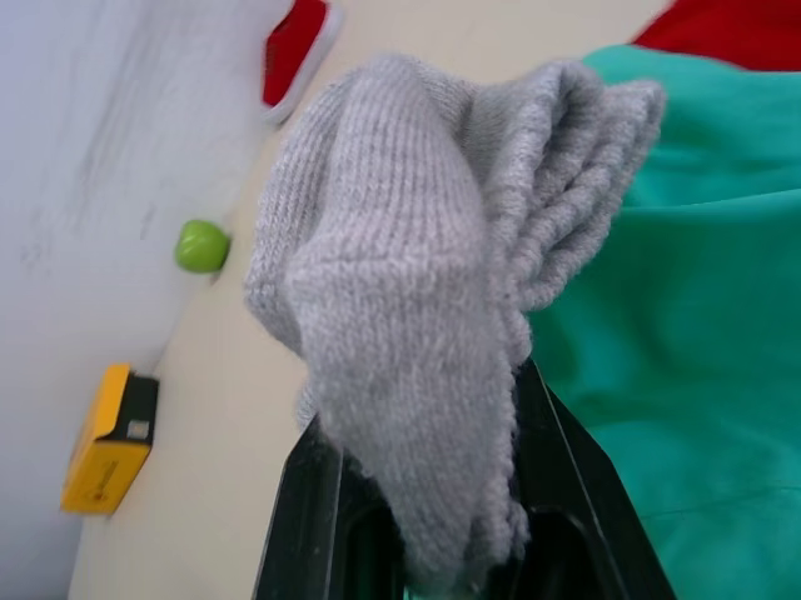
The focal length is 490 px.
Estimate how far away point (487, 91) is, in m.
0.080
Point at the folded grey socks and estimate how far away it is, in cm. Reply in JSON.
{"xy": [414, 324], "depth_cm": 5.4}
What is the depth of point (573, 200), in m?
0.076
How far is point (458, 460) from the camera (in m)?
0.055
